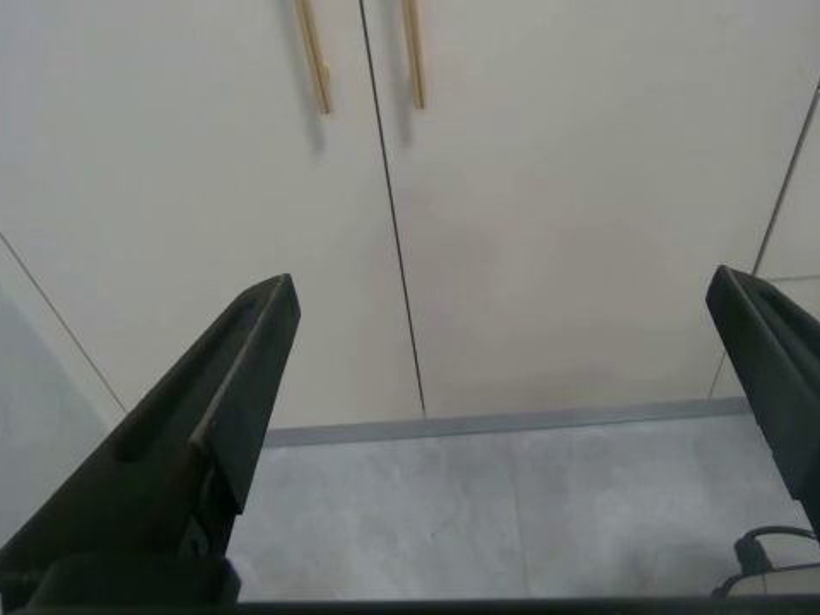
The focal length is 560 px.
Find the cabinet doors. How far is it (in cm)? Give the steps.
Pixel: (586, 222)
Edges: (397, 208), (771, 208)
Apparent size = 771 − 397 = 374 px
True size ≈ 38.8 cm
Distance from the camera = focal length × true size / apparent size = 560 × 38.8 / 374 = 58.1 cm
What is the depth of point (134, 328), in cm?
62.5
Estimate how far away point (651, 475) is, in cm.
80.2
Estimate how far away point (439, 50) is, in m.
0.455
